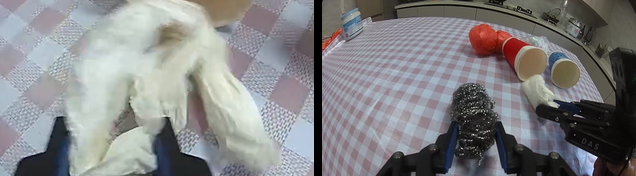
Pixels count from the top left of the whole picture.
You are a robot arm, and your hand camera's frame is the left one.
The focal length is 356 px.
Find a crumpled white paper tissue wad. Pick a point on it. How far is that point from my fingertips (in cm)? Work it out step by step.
Where the fingertips would meet: pixel (112, 135), depth ≈ 12.9 cm
Crumpled white paper tissue wad: pixel (141, 78), depth ≈ 12.6 cm
Forward = object depth - fingertip depth = 12.6 - 12.9 = -0.3 cm
Right of the fingertips ≈ 1.0 cm
Down from the fingertips ≈ -2.2 cm
Distance = √(forward² + right² + down²) = √((-0.3)² + 1.0² + (-2.2)²) = 2.4 cm
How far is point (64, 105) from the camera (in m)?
0.123
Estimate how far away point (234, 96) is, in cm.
12.1
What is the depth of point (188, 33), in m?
0.133
